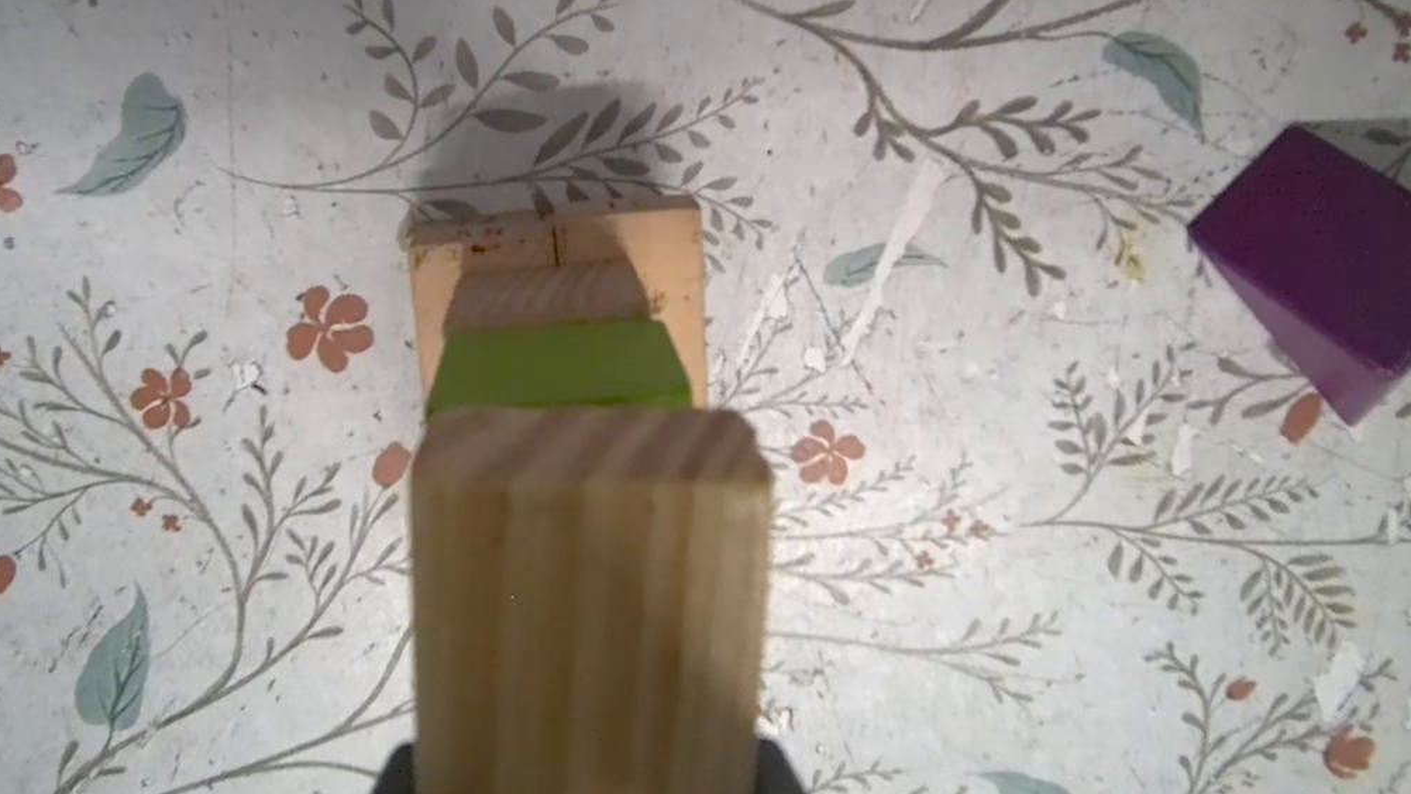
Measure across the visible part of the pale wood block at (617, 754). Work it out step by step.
Physical size ~ 2.8 cm
Edges: (416, 754), (754, 754)
Size in pixels = 754 - 416 = 338 px
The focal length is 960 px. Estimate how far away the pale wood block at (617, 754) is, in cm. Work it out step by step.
Distance from the camera = focal length * physical size / size in pixels = 960 * 2.8 / 338 = 8.0 cm
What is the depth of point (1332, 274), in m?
0.178
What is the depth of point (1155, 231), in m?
0.194
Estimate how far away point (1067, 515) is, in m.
0.205
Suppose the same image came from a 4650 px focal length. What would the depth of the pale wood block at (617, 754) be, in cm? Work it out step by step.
Distance from the camera = focal length * physical size / size in pixels = 4650 * 2.8 / 338 = 38.5 cm
